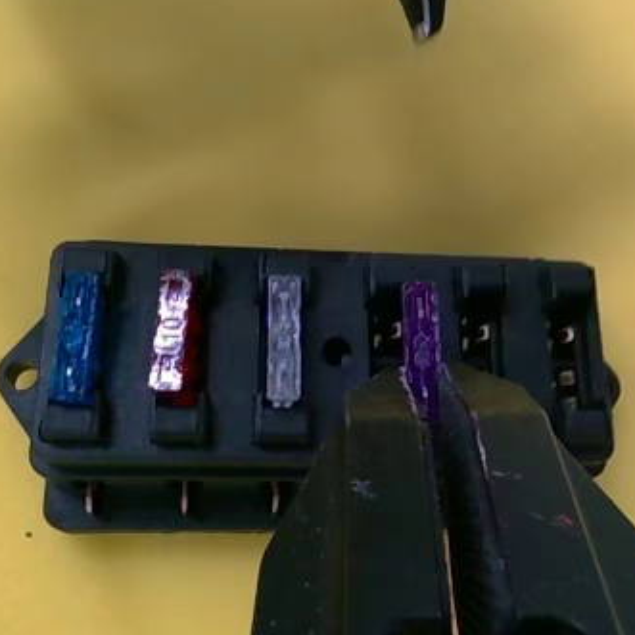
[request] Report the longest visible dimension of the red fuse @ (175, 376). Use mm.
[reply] 23
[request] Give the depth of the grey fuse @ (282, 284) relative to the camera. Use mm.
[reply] 126
